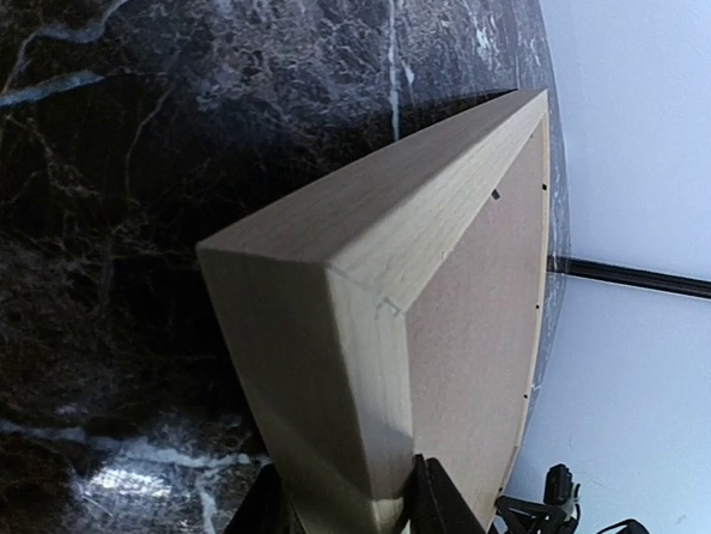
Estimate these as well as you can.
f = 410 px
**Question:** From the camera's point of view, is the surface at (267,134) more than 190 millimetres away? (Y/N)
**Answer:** N.

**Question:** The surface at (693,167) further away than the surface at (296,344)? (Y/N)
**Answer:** Y.

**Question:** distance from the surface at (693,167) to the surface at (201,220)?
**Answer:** Going straight from the surface at (693,167) to the surface at (201,220) covers 722 millimetres.

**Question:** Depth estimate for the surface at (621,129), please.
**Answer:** The depth of the surface at (621,129) is 514 millimetres.

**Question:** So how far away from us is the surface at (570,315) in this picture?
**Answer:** In camera coordinates, the surface at (570,315) has a depth of 863 millimetres.

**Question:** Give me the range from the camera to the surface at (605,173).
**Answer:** The z-distance from the camera to the surface at (605,173) is 609 millimetres.

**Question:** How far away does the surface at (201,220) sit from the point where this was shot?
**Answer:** The scene depth at the surface at (201,220) is 96 millimetres.

